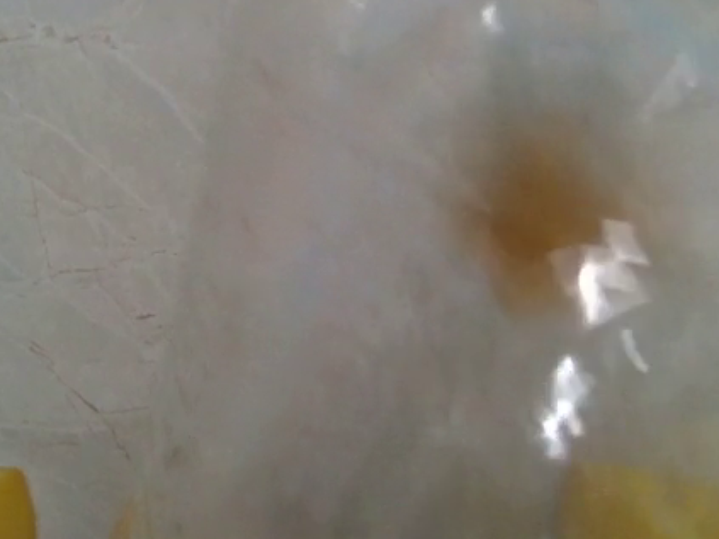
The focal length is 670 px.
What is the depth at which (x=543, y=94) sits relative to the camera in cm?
9.7

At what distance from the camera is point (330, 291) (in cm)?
10.1

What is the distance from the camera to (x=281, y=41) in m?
0.102

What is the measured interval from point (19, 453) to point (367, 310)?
2.56 inches

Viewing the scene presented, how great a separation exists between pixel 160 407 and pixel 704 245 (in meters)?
0.084

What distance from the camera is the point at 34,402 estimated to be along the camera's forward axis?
109mm

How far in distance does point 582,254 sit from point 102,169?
76mm

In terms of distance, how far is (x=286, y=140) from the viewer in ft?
0.332

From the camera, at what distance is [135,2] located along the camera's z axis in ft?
0.346

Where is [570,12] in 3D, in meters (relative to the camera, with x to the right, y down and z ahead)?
(0.029, -0.036, 0.096)

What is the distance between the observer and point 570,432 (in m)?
0.098

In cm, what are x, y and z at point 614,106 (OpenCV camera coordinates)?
(3.5, -2.3, 9.6)

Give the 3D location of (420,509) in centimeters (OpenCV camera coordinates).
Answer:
(0.9, 3.5, 10.1)

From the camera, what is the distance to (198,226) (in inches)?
4.12

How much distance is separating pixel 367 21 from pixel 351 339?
1.87 inches

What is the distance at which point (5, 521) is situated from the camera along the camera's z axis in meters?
0.080

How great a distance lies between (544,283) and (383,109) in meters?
0.034
